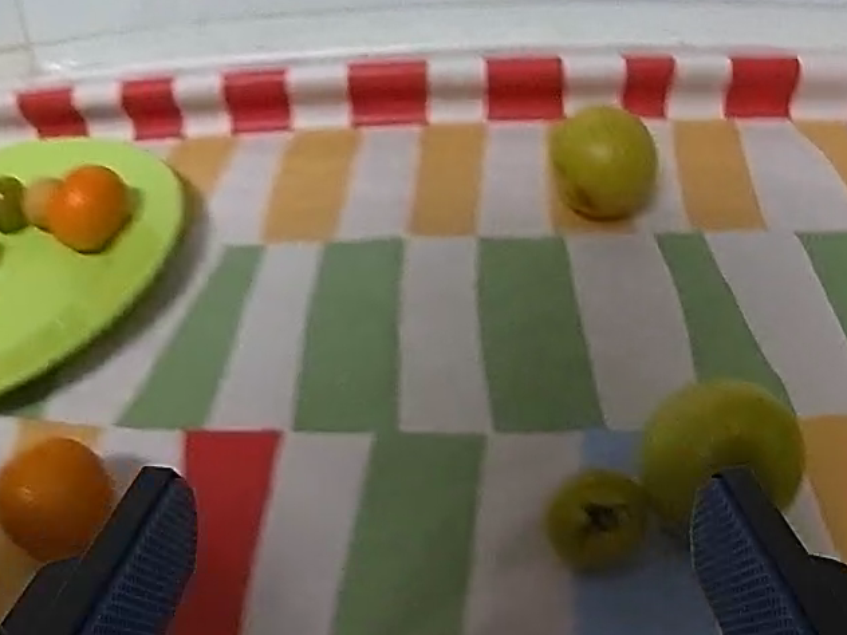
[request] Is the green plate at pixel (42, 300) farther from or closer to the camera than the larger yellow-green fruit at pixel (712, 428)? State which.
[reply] farther
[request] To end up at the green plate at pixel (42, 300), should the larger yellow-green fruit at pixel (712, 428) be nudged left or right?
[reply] left
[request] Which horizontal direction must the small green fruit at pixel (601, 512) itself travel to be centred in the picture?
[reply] left
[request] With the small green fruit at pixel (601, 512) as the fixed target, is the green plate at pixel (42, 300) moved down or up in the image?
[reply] down
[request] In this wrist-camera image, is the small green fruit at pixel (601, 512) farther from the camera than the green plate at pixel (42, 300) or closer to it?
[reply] closer
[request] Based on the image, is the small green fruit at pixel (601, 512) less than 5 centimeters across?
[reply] yep
